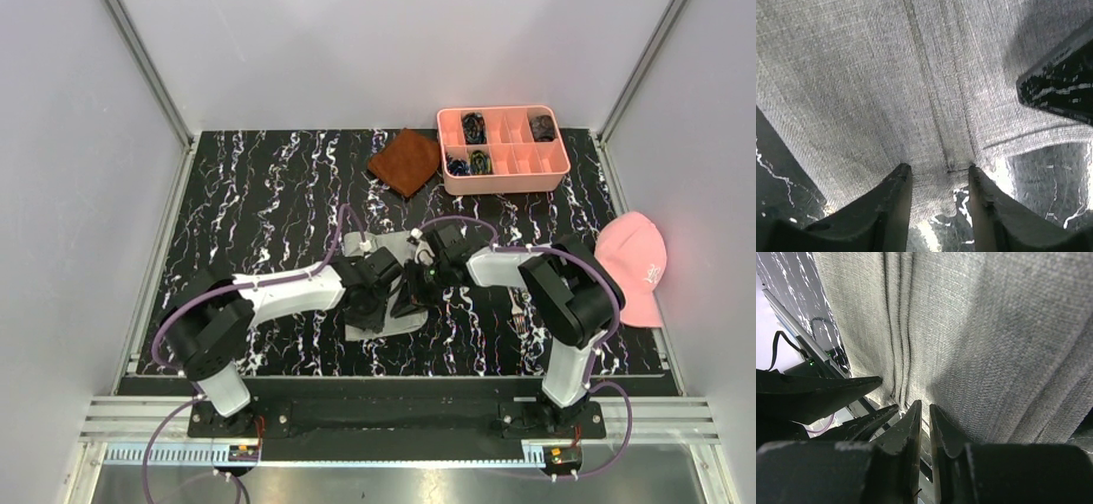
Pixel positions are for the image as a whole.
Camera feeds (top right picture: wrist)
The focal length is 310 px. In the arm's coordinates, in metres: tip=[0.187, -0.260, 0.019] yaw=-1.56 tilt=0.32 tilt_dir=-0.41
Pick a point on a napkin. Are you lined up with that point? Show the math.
Napkin: pixel (929, 59)
Where the gripper would land: (940, 166)
Error right in the image ≈ -0.004 m
Error up in the image ≈ 0.055 m
Image right, in the arm's axes = (cos(yaw), sin(yaw)) = (cos(-1.56), sin(-1.56)) = (0.011, -1.000)
Image up, in the arm's axes = (-sin(yaw), cos(yaw)) = (1.000, 0.011)
Move = error right × image right + error up × image up = -0.004 × (0.011, -1.000) + 0.055 × (1.000, 0.011) = (0.055, 0.005) m
Goal = tip + move = (0.187, -0.260) + (0.055, 0.005) = (0.242, -0.255) m
Length of the move = √(0.055² + 0.005²) = 0.055 m
Lined up (within 0.02 m)? 0.055 ≥ 0.02, so no
